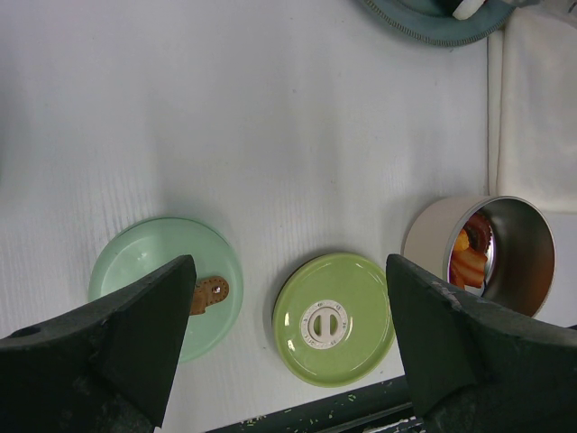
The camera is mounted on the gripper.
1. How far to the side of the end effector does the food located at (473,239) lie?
Looks like 0.173 metres to the right.
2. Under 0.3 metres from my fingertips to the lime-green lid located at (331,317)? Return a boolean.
True
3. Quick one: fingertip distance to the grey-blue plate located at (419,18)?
About 0.263 metres.
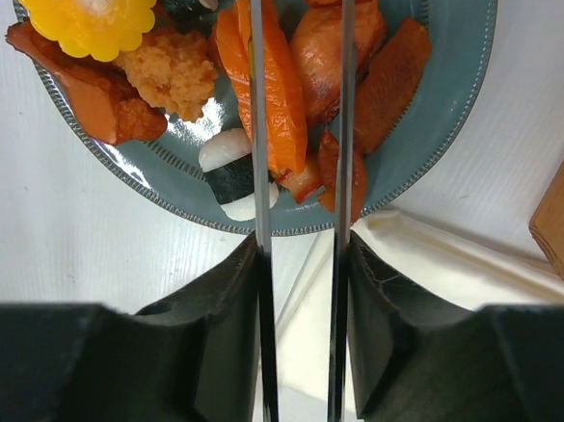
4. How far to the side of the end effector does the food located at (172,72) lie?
Looks like 0.057 metres to the left.
